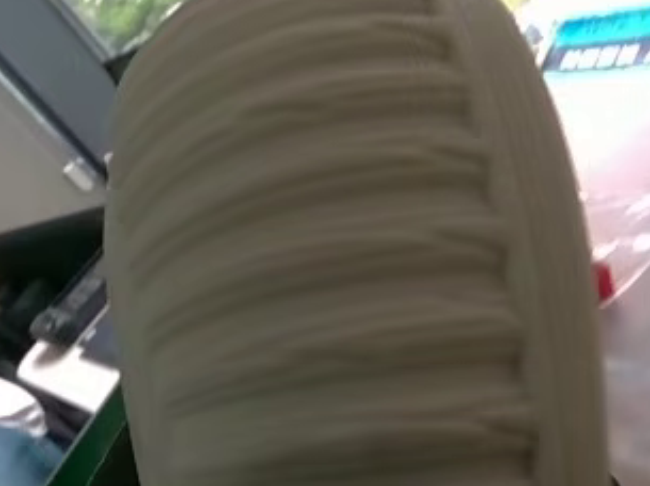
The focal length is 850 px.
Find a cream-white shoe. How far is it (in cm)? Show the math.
Location: (354, 303)
Opposite edges: (123, 354), (591, 288)
Size in the image = sqrt((591 - 123)^2 + (354 - 288)^2) = 473 px
True size ≈ 4.2 cm
Distance from the camera = focal length * true size / size in the image = 850 * 4.2 / 473 = 7.5 cm
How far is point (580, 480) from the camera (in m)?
0.07
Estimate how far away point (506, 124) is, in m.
0.07
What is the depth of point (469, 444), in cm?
7.0
